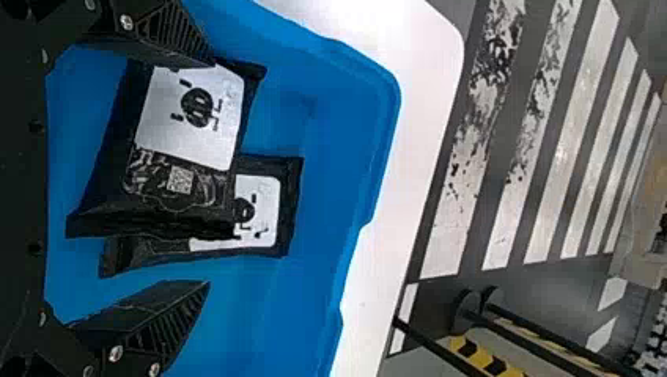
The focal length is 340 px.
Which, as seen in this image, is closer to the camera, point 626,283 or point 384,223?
point 384,223

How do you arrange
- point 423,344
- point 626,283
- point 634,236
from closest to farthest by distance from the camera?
point 423,344 < point 634,236 < point 626,283

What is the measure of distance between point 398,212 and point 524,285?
3.144m

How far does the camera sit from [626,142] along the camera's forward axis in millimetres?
4079

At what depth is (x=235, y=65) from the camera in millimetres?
222

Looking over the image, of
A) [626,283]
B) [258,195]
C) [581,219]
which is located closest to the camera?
[258,195]

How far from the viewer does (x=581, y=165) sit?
3.223 m

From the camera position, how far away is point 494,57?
186.1 cm

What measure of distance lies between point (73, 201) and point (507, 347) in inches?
105.03

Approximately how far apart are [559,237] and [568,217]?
0.772 feet

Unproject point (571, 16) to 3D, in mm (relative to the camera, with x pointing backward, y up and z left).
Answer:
(-2363, 1200, -1667)

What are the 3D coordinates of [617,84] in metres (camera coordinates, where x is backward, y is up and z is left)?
(-3.335, 1.024, -2.804)

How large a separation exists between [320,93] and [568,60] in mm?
2937

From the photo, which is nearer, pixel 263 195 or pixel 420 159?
pixel 263 195

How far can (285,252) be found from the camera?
29.3 cm

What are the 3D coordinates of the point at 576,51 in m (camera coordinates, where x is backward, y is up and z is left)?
(-2.544, 1.031, -1.831)

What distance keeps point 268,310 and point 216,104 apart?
0.200 meters

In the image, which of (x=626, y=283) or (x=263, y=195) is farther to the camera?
(x=626, y=283)

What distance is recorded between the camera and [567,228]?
11.119 ft

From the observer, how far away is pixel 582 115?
115.59 inches

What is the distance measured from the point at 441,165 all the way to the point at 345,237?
5.258ft

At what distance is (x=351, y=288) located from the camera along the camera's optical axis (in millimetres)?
390

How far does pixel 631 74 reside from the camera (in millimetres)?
3567
